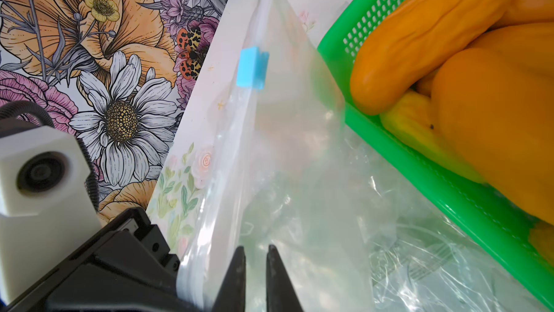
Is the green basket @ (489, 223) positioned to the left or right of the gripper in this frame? Right, as far as I can tell.
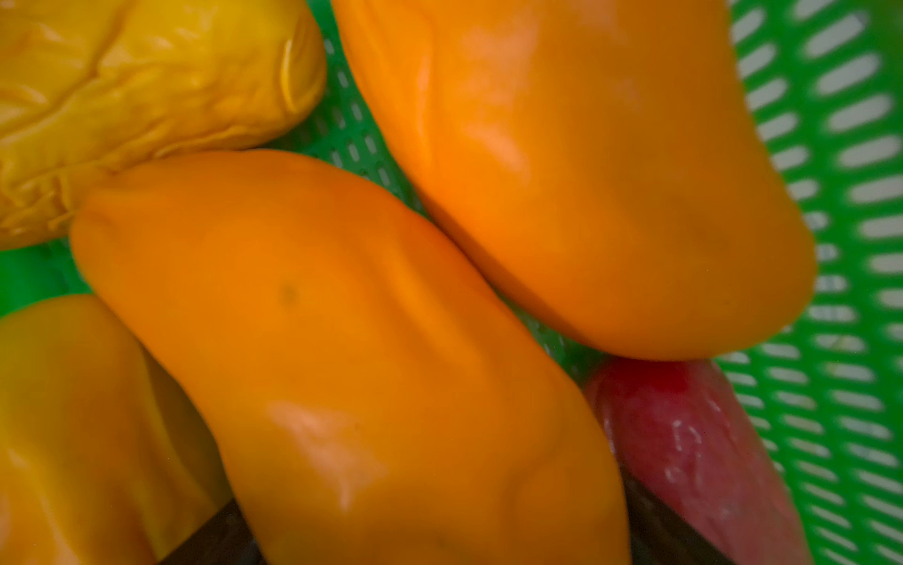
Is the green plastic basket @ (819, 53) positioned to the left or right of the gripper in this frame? Right, as far as I can tell.
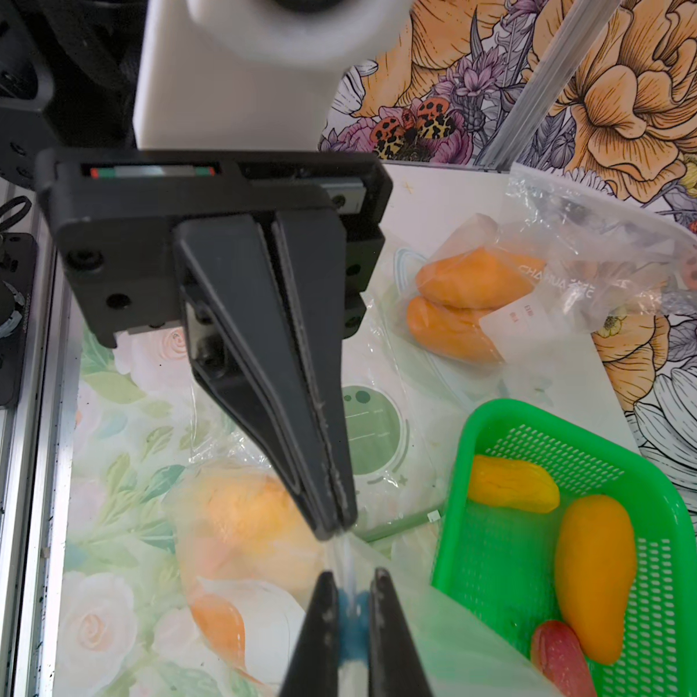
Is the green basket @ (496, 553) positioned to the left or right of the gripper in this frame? Right, as far as I can tell.
